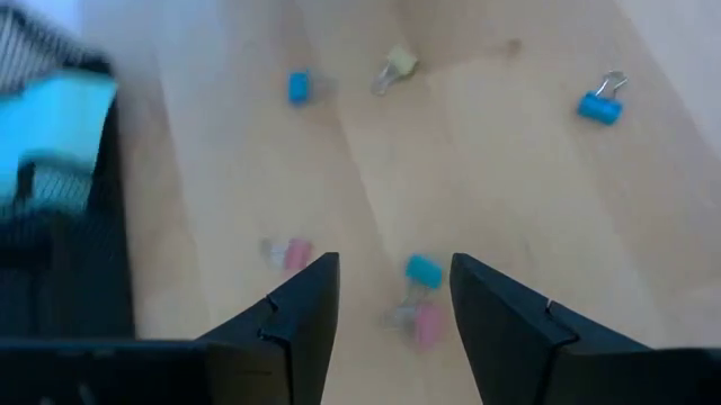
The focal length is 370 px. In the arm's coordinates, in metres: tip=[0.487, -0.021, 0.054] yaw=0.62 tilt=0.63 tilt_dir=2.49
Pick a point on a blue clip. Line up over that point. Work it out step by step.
Blue clip: at (423, 270)
Going straight down, the gripper lands at: (413, 279)
Offset right in the image ~ 0.004 m
Offset up in the image ~ 0.003 m
Image right, in the arm's axes = (cos(yaw), sin(yaw)) = (cos(0.62), sin(0.62)) = (0.814, 0.581)
Image up, in the arm's axes = (-sin(yaw), cos(yaw)) = (-0.581, 0.814)
Move = offset right * image right + offset up * image up = 0.004 * (0.814, 0.581) + 0.003 * (-0.581, 0.814) = (0.002, 0.005) m
New position = tip + move = (0.487, -0.021) + (0.002, 0.005) = (0.489, -0.016) m
Length of the move = sqrt(0.002**2 + 0.005**2) = 0.005 m
Lined up already (within 0.02 m)? 0.005 < 0.02, so yes
